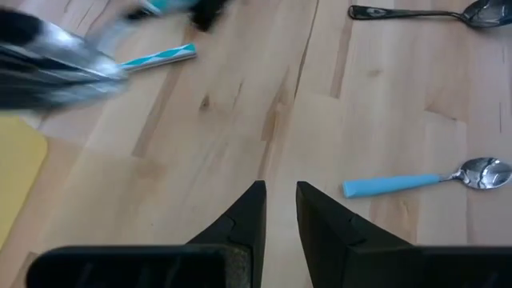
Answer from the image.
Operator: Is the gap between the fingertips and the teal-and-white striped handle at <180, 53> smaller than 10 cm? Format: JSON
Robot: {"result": false}
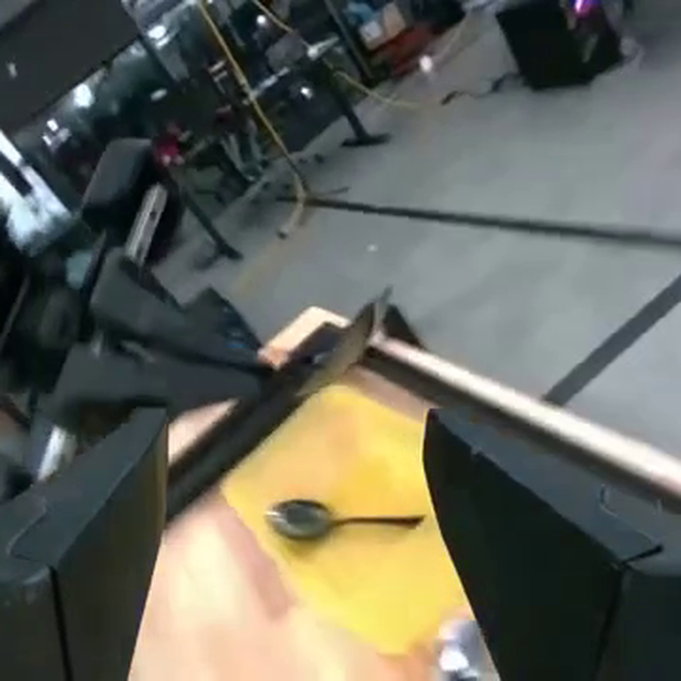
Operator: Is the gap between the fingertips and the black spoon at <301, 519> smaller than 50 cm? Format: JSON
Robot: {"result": true}
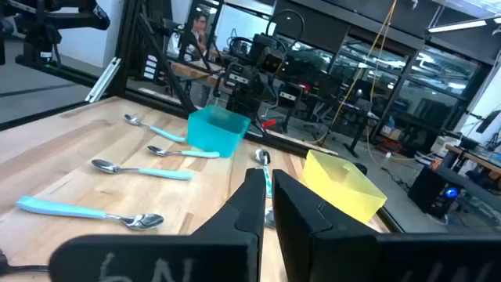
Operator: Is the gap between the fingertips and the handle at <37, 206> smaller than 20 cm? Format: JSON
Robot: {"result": false}
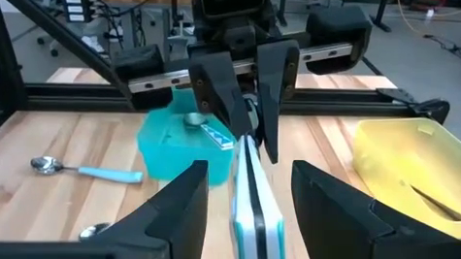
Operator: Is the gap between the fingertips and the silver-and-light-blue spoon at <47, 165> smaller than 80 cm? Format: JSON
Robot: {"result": true}
